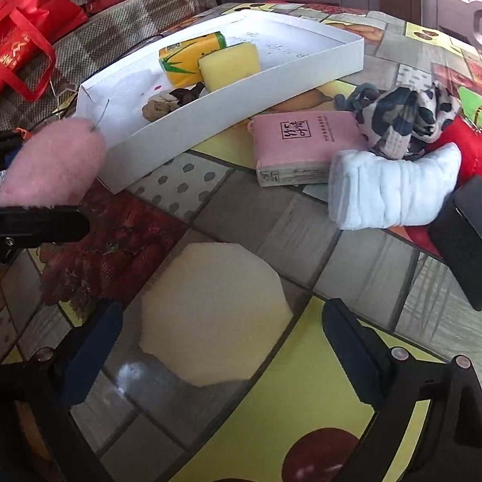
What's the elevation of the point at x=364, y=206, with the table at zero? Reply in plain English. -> The point at x=364, y=206 is 28 millimeters above the table.
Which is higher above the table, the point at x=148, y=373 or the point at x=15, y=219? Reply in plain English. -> The one that's higher is the point at x=15, y=219.
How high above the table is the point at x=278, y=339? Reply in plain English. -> The point at x=278, y=339 is 0 millimeters above the table.
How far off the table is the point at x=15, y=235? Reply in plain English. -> The point at x=15, y=235 is 83 millimeters above the table.
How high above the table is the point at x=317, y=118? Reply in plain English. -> Measured up from the table, the point at x=317, y=118 is at 29 millimeters.
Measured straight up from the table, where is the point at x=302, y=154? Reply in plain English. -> Relative to the table, the height of the point at x=302, y=154 is 27 millimeters.
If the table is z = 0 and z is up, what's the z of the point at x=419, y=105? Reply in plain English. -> Relative to the table, the height of the point at x=419, y=105 is 67 millimeters.
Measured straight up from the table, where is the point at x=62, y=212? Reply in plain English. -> The point at x=62, y=212 is 72 millimeters above the table.
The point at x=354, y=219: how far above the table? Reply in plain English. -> The point at x=354, y=219 is 23 millimeters above the table.
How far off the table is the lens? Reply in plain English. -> The lens's height over the table is 130 millimeters.
